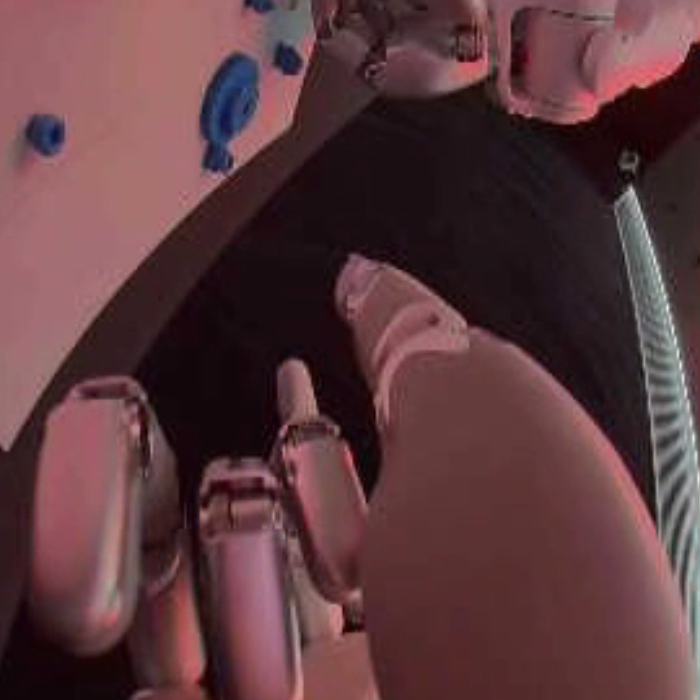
the spot at (x=659, y=467) depth from viewpoint: 119.2 cm
the spot at (x=506, y=245) vs the spot at (x=136, y=273) nearer: the spot at (x=136, y=273)
foreground pick, the spot at (x=690, y=467) vs the spot at (x=226, y=102): the spot at (x=226, y=102)
the spot at (x=92, y=307) camera range: 21.6 cm
camera-to-spot at (x=159, y=105) distance: 19.1 cm
dist the spot at (x=92, y=307) to the spot at (x=159, y=105): 11.7 cm
